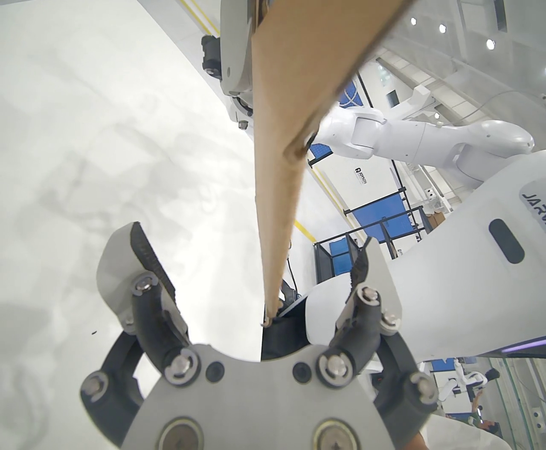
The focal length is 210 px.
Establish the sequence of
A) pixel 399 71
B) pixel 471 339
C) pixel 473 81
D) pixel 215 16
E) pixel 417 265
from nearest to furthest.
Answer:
pixel 471 339
pixel 417 265
pixel 215 16
pixel 473 81
pixel 399 71

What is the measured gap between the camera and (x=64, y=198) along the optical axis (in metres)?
0.212

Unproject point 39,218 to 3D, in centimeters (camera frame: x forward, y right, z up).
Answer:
(18.8, -22.0, 1.0)

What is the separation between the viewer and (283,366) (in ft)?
0.195

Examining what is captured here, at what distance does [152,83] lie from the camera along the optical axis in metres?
0.381

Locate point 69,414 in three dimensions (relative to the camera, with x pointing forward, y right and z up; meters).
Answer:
(0.154, -0.167, -0.162)

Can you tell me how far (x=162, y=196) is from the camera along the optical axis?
31.9 centimetres

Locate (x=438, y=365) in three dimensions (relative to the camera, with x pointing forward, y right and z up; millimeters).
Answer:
(3682, 3468, -2678)

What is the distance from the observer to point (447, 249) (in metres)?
0.335

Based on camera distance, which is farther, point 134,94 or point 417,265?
point 417,265

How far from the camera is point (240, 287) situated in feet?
1.290

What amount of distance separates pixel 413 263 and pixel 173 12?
2851mm

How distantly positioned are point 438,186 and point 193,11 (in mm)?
5180

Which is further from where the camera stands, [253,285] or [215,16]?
[215,16]

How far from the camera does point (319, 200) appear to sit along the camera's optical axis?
3189 mm

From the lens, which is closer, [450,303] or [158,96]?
[450,303]

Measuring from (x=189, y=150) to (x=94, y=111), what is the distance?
16.2 centimetres

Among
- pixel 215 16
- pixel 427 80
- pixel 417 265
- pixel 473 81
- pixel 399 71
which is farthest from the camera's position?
pixel 399 71

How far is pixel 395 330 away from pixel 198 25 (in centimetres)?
315.9

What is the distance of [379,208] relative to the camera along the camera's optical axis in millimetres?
3518

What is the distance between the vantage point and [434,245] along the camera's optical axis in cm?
36.5

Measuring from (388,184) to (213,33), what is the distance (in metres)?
3.343

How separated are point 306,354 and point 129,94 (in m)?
0.444
